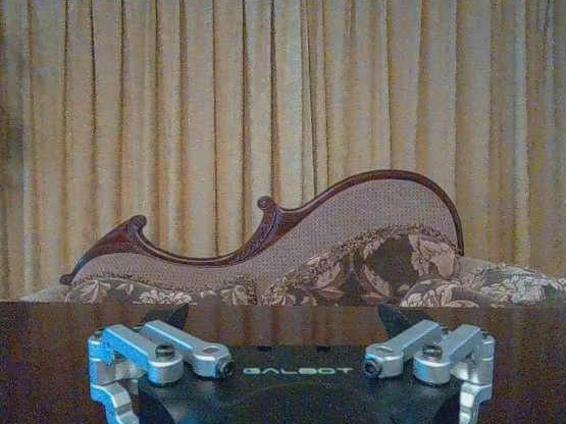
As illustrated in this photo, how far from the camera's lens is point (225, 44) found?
2.21 m

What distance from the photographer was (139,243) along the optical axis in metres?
1.70

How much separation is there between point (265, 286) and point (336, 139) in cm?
102.2

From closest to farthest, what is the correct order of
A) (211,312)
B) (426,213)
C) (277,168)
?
(211,312) < (426,213) < (277,168)

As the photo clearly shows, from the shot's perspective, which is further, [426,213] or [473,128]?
[473,128]

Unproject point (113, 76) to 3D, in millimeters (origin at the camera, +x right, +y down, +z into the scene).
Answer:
(-959, -767, 2226)

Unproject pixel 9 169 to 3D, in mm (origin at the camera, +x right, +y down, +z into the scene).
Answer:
(-1584, -246, 2232)

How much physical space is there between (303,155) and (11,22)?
1845mm

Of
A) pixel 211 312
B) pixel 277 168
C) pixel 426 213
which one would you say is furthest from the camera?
pixel 277 168

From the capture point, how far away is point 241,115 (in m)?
2.20

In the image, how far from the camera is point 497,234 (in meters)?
2.24

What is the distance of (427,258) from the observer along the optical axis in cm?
137.2

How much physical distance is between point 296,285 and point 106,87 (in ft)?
5.40

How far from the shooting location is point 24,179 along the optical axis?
221.9 centimetres

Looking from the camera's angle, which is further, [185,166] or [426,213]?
[185,166]

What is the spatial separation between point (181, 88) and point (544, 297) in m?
1.94

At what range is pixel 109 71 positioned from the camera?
2.23 m

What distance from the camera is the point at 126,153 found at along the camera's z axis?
2.25 m

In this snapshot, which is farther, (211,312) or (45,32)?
(45,32)

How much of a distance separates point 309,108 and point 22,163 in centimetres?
166.7

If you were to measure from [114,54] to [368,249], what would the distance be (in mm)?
1811

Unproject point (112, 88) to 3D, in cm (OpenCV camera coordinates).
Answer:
(-96.6, -70.4, 222.7)

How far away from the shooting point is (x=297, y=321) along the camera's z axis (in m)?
0.44
